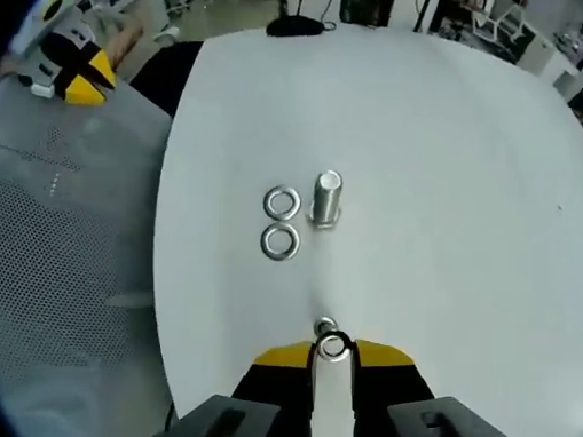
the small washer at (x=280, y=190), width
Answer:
approx. 3.6cm
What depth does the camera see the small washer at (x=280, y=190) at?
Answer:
approx. 23.5cm
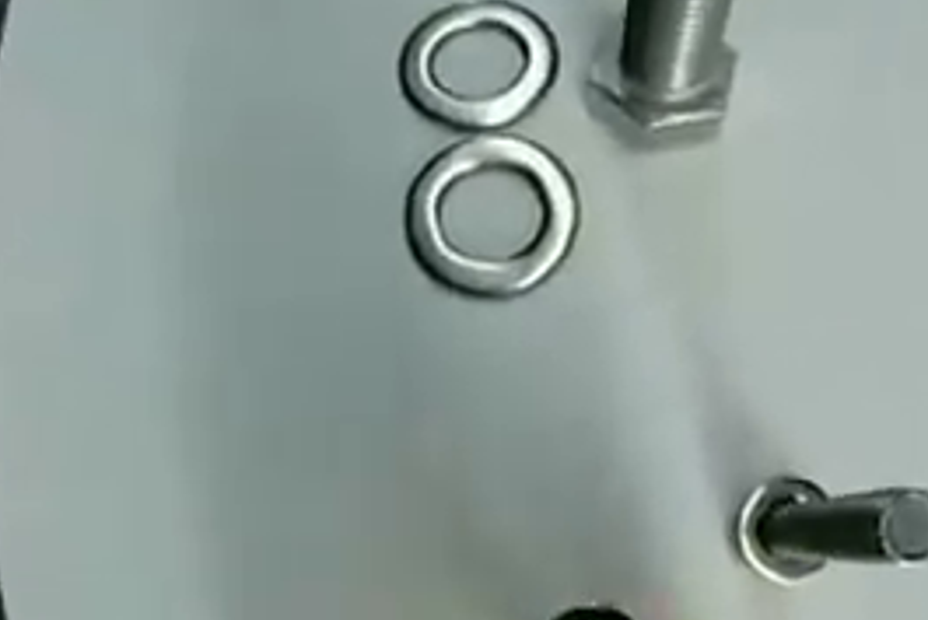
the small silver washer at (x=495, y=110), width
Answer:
approx. 3.5cm
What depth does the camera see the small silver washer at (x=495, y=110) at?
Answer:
approx. 15.7cm
